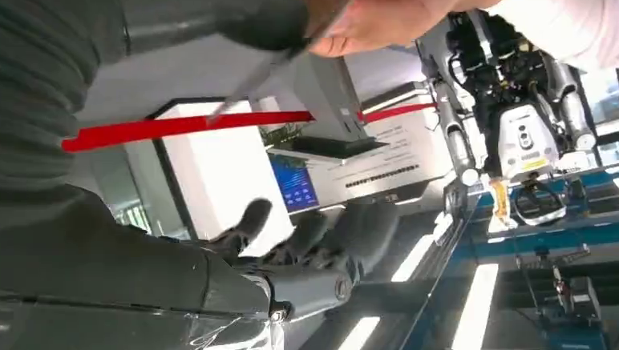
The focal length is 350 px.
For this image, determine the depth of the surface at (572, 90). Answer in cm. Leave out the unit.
181
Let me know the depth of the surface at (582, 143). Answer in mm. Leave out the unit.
1773
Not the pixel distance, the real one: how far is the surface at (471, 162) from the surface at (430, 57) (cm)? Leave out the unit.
64
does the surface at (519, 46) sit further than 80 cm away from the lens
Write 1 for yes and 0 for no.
1
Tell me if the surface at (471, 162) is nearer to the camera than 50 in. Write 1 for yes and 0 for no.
0
